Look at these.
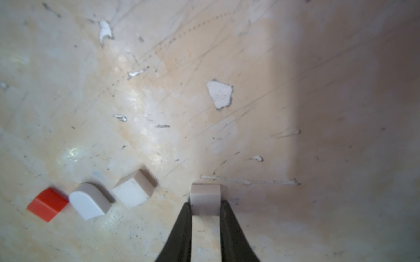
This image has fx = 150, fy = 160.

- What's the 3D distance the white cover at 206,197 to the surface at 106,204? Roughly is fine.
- Approx. 7 centimetres.
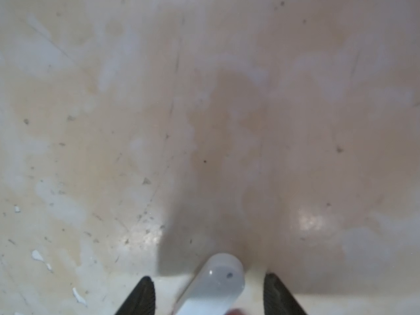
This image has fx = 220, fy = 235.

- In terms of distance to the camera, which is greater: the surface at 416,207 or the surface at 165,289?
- The surface at 165,289.
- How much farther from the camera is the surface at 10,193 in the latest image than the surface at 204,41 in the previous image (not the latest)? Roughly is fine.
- 4 centimetres.
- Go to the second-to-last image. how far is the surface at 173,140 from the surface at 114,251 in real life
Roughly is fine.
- Approx. 11 centimetres.
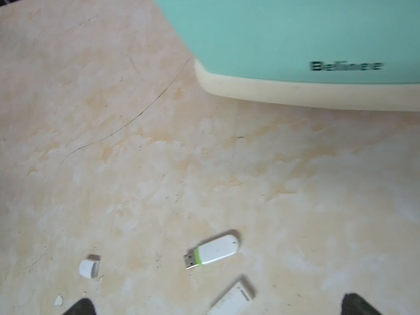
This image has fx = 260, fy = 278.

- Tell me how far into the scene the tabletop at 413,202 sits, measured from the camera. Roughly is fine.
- Approx. 18 centimetres.
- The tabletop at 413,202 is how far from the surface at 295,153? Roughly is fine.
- Approx. 9 centimetres.
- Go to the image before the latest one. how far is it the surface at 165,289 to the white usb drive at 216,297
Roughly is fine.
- Approx. 3 centimetres.
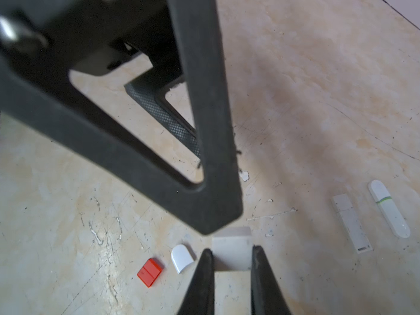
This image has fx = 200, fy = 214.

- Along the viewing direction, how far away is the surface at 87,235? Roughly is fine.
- Approx. 22 centimetres.
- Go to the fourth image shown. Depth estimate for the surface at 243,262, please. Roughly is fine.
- Approx. 9 centimetres.
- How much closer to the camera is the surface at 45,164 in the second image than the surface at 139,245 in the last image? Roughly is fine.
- 12 centimetres.
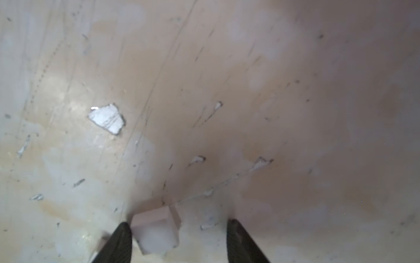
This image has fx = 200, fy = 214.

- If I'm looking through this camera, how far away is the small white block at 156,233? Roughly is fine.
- Approx. 9 centimetres.
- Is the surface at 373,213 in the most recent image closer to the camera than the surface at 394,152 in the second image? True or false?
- False.
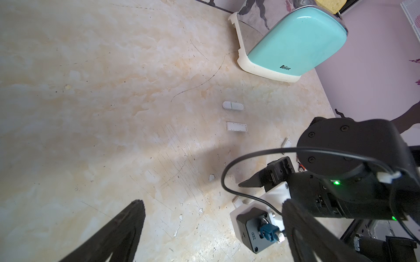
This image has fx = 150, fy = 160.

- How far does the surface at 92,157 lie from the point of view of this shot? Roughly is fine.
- Approx. 20 centimetres.
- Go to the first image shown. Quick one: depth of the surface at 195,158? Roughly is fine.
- Approx. 8 centimetres.
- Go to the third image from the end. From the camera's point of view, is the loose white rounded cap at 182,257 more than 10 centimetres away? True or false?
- True.
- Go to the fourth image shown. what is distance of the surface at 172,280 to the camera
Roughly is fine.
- Approx. 20 centimetres.
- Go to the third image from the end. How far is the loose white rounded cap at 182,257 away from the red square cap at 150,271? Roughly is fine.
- Approx. 3 centimetres.
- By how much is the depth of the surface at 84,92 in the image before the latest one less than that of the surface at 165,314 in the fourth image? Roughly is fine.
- 13 centimetres.
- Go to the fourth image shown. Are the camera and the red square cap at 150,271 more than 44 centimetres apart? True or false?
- False.
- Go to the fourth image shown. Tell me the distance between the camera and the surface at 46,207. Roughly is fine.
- Approx. 24 centimetres.
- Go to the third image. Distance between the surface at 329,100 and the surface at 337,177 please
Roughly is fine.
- Approx. 6 centimetres.
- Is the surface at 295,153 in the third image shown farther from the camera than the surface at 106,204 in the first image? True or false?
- True.
